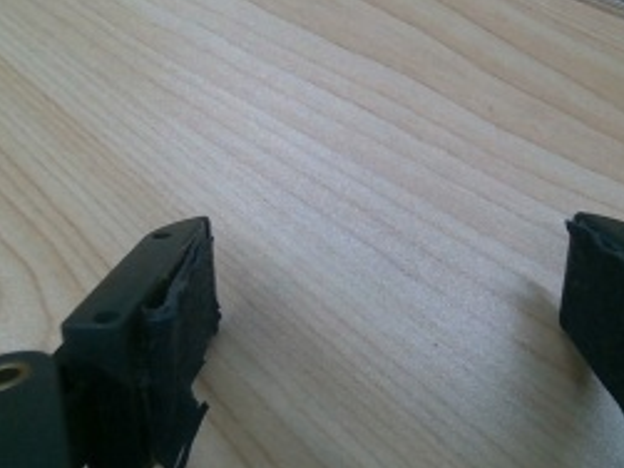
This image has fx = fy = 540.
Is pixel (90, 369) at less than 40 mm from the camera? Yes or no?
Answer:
No.
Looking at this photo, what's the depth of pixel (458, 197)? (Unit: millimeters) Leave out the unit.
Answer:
117
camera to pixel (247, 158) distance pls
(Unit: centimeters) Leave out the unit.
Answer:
12.5
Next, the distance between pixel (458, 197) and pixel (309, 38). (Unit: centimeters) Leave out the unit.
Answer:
6.1
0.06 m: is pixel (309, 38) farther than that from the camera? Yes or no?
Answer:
Yes.
